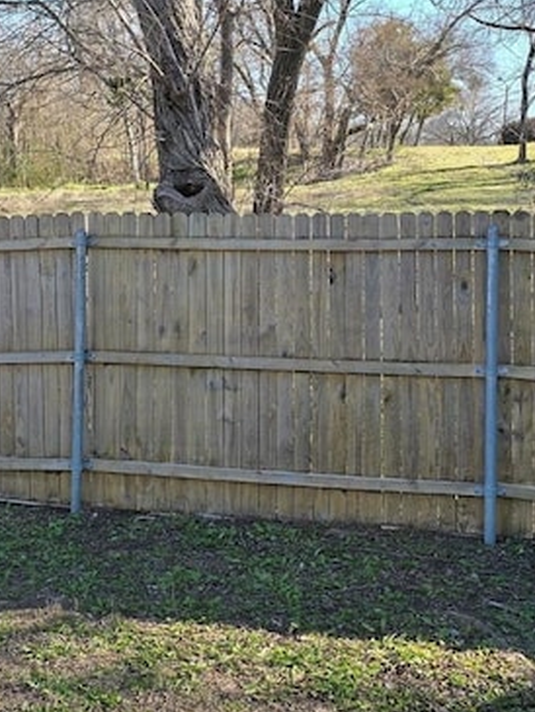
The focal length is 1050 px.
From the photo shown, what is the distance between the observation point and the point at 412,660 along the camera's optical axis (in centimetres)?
436

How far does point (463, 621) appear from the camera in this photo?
479 centimetres

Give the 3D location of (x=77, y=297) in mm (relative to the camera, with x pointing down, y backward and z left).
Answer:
(-354, -6214, 1138)

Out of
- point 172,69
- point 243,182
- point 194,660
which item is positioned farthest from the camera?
point 243,182

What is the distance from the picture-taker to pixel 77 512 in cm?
632

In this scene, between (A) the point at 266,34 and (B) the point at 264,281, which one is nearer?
(B) the point at 264,281

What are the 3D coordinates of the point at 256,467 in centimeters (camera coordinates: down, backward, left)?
(62, -620, 7)

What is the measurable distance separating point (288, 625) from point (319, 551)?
1.02 m

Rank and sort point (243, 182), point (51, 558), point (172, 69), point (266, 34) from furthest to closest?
point (243, 182) → point (266, 34) → point (172, 69) → point (51, 558)

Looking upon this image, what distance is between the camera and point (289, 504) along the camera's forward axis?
6203mm

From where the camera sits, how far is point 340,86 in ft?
35.0

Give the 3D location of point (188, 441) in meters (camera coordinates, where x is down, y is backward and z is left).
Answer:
(0.49, -6.27, 0.47)

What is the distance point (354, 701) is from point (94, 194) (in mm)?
11232

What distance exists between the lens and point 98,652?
437 centimetres

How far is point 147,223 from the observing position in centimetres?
614

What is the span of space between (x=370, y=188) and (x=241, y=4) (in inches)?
390

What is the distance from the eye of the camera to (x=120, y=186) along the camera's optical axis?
38.9ft

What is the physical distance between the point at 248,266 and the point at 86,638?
2.39 metres

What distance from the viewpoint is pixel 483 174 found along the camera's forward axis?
71.5 feet

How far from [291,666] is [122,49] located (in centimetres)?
498

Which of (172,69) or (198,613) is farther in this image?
(172,69)

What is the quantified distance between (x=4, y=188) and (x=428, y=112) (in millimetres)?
9475

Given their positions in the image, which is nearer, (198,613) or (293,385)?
(198,613)
